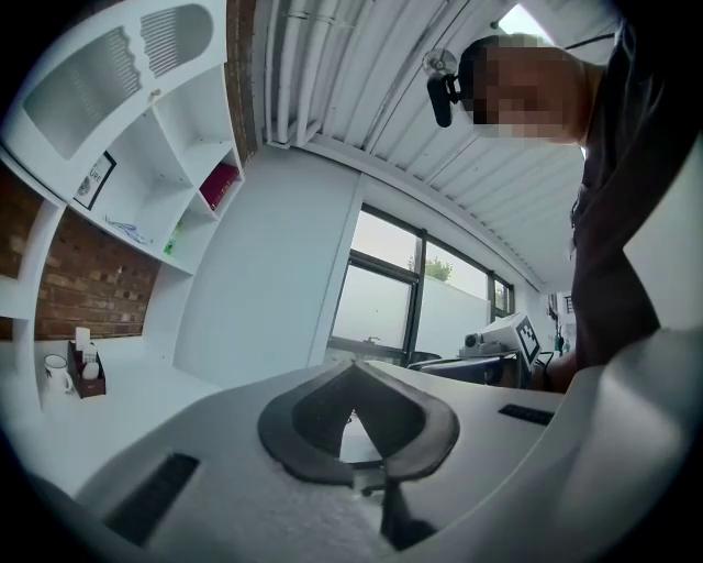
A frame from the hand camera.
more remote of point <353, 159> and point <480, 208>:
point <480, 208>
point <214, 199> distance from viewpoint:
0.7 m
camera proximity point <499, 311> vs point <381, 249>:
point <381, 249>
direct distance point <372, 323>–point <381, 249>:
0.8 m
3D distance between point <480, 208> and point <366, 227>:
1.6 m
